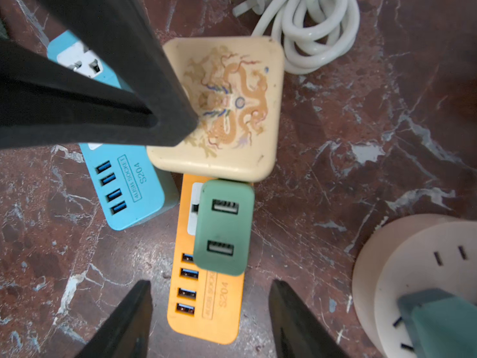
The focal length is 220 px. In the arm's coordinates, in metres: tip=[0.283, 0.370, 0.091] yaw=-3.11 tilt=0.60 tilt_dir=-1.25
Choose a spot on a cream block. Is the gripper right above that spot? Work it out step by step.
Cream block: pixel (229, 102)
Where the gripper would land: (231, 244)
Error right in the picture: about 0.010 m
Error up in the picture: about 0.073 m
Picture right, in the arm's axes = (cos(yaw), sin(yaw)) = (cos(-3.11), sin(-3.11)) = (-1.000, -0.032)
Picture up, in the arm's axes = (-sin(yaw), cos(yaw)) = (0.032, -1.000)
Move = error right * picture right + error up * picture up = 0.010 * (-1.000, -0.032) + 0.073 * (0.032, -1.000) = (-0.008, -0.073) m
New position = tip + move = (0.283, 0.370) + (-0.008, -0.073) = (0.275, 0.297) m
Distance to move = sqrt((-0.008)^2 + (-0.073)^2) = 0.073 m
Lined up (within 0.02 m)? 0.073 >= 0.02, so no
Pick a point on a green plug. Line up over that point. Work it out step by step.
Green plug: pixel (224, 226)
Where the gripper would land: (231, 244)
Error right in the picture: about 0.006 m (measured in the arm's xy plane; from this camera angle, the point appears left of the landing spot)
Error up in the picture: about 0.025 m
Picture right, in the arm's axes = (cos(yaw), sin(yaw)) = (cos(-3.11), sin(-3.11)) = (-1.000, -0.032)
Picture up, in the arm's axes = (-sin(yaw), cos(yaw)) = (0.032, -1.000)
Move = error right * picture right + error up * picture up = 0.006 * (-1.000, -0.032) + 0.025 * (0.032, -1.000) = (-0.005, -0.025) m
New position = tip + move = (0.283, 0.370) + (-0.005, -0.025) = (0.278, 0.345) m
Distance to move = sqrt((-0.005)^2 + (-0.025)^2) = 0.025 m
Lined up before the move (within 0.02 m)? 0.025 >= 0.02, so no
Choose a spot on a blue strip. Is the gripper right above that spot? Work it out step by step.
Blue strip: pixel (124, 187)
Where the gripper would land: (231, 244)
Error right in the picture: about -0.075 m
Error up in the picture: about 0.041 m
Picture right, in the arm's axes = (cos(yaw), sin(yaw)) = (cos(-3.11), sin(-3.11)) = (-1.000, -0.032)
Picture up, in the arm's axes = (-sin(yaw), cos(yaw)) = (0.032, -1.000)
Move = error right * picture right + error up * picture up = -0.075 * (-1.000, -0.032) + 0.041 * (0.032, -1.000) = (0.076, -0.039) m
New position = tip + move = (0.283, 0.370) + (0.076, -0.039) = (0.359, 0.331) m
Distance to move = sqrt(0.076^2 + (-0.039)^2) = 0.085 m
Lined up (within 0.02 m)? 0.085 >= 0.02, so no
